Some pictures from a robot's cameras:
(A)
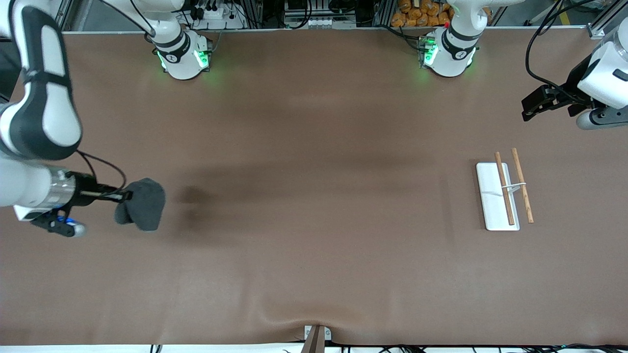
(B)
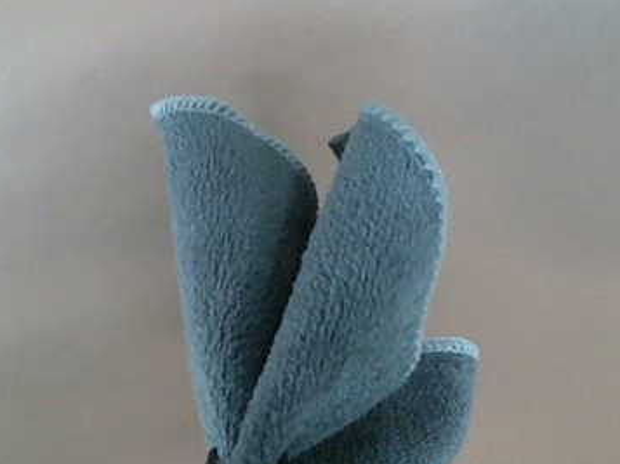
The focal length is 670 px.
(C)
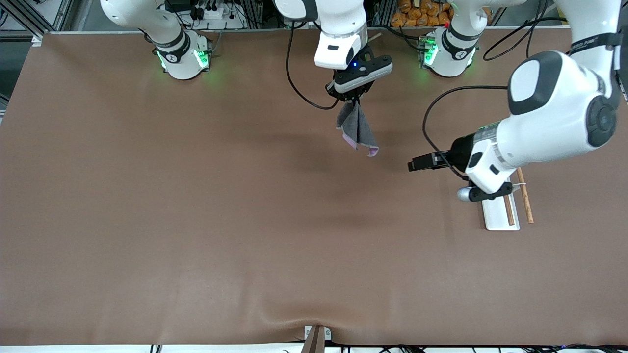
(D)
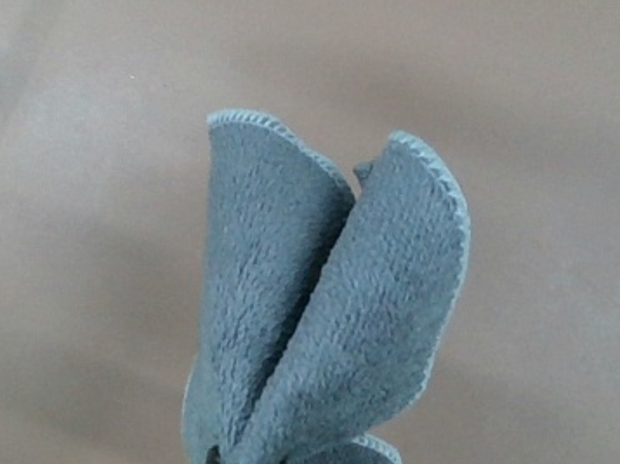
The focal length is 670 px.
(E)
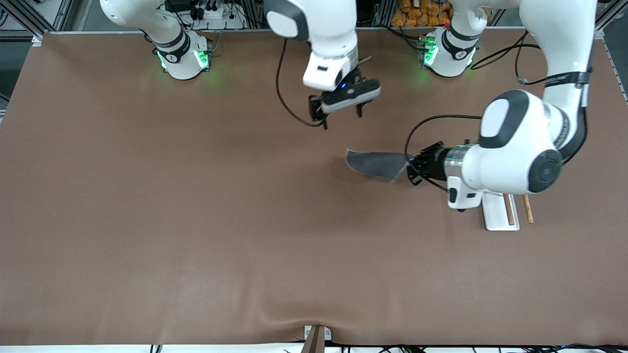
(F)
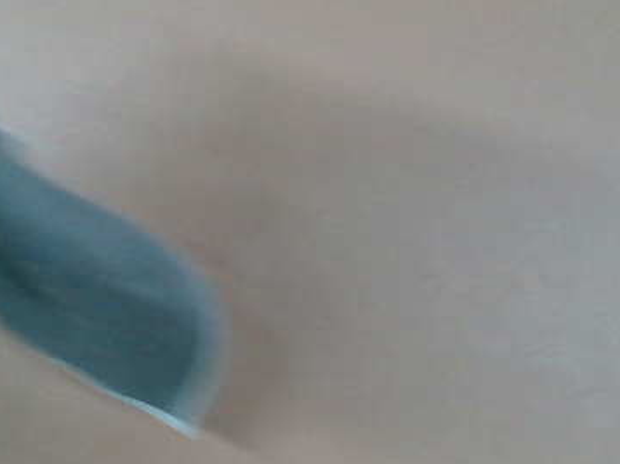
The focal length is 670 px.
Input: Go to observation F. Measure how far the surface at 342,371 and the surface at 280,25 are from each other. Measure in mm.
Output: Approximately 265 mm.
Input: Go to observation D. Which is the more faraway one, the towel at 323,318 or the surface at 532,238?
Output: The more distant is the surface at 532,238.
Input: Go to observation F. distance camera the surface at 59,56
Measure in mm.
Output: 516 mm from the camera.
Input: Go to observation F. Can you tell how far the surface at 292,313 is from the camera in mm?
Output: 487 mm or so.
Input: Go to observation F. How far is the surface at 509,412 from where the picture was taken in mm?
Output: 478 mm, roughly.
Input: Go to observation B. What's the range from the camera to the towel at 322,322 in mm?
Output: I'd estimate 156 mm.
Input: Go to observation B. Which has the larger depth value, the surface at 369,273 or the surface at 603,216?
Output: It's the surface at 603,216.
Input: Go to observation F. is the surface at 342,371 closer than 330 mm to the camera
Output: No.
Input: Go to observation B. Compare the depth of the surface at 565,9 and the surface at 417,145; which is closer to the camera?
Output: The nearer one is the surface at 417,145.
